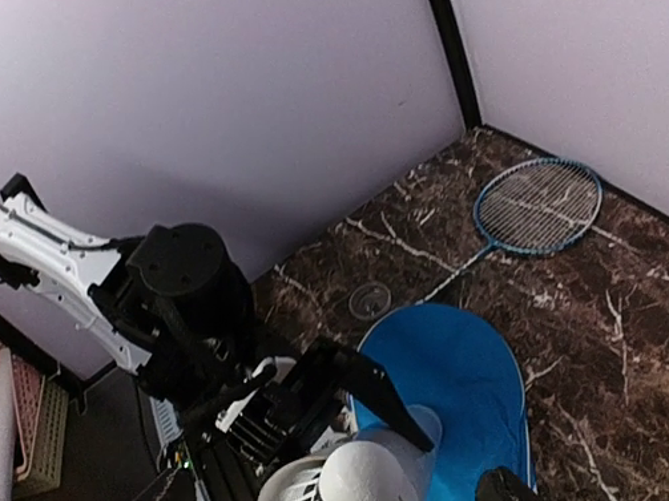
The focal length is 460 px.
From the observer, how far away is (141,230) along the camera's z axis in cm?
74.2

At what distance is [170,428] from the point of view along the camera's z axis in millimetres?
667

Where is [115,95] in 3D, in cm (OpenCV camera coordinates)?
(-33.4, -23.9, 61.5)

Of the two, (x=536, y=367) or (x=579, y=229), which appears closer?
(x=536, y=367)

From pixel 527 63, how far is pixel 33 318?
3.278ft

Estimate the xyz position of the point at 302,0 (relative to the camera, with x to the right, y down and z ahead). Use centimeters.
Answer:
(-5.3, -41.4, 67.9)

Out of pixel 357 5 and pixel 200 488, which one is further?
pixel 357 5

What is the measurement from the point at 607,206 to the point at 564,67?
0.236 metres

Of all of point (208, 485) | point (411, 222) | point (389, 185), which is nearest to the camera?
point (208, 485)

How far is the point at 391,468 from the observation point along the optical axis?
13.3 cm

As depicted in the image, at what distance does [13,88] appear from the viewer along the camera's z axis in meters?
0.528

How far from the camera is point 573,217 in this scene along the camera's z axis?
0.655m

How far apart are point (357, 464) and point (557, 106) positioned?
2.507 feet

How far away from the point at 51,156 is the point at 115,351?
32.5cm

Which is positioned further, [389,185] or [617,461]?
[389,185]

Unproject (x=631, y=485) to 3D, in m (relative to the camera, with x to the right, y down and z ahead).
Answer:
(0.324, 0.254, 0.378)

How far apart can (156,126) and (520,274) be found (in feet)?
1.977

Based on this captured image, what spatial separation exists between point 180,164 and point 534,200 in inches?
23.37

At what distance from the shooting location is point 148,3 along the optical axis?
0.570m

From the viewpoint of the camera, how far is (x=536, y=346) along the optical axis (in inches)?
21.42

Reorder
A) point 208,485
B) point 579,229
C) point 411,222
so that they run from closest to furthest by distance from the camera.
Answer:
point 208,485 < point 579,229 < point 411,222

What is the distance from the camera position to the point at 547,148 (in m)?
0.801

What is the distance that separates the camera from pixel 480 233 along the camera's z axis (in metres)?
0.712
